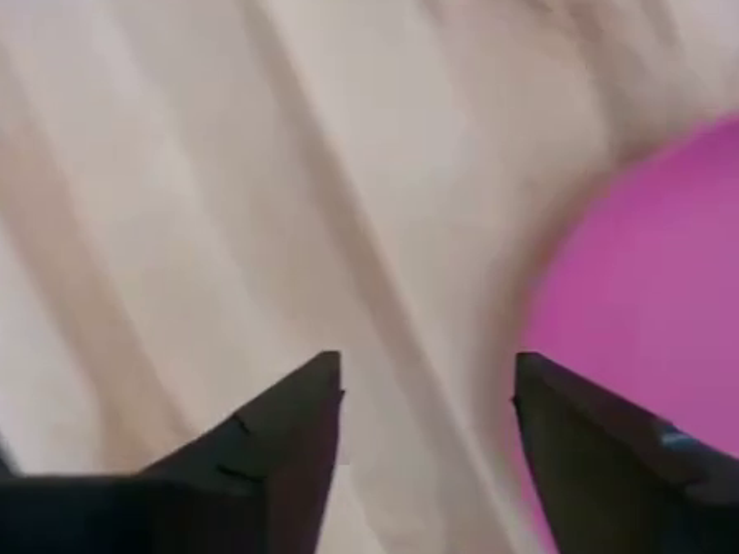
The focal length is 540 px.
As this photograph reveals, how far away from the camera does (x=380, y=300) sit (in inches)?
7.07

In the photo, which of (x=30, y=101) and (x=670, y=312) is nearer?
(x=30, y=101)

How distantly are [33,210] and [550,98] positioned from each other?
0.167 metres

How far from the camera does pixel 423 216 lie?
17.6 cm

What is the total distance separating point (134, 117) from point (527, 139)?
124mm

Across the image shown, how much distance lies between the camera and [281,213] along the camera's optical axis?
171 mm

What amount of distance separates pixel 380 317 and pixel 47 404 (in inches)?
4.40

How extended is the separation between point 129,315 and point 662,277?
180 mm

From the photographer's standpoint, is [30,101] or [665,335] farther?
[665,335]

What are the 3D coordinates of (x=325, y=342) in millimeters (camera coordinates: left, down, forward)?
(15, 22, 180)

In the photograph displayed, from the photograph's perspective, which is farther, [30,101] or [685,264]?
[685,264]

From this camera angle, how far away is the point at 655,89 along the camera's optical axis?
0.582 ft

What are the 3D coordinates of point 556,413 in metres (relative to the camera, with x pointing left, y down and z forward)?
(-0.030, 0.022, 0.083)

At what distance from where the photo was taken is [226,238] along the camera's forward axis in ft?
0.558

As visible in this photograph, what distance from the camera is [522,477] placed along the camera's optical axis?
0.646 ft

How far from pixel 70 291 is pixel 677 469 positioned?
16.9 centimetres

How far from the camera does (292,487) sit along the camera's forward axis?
66 millimetres

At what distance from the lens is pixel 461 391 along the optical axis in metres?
0.189

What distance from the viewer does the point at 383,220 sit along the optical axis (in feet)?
0.574

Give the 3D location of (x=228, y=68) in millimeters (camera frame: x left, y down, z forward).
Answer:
(43, -63, 162)

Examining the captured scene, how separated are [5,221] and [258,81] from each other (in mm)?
88
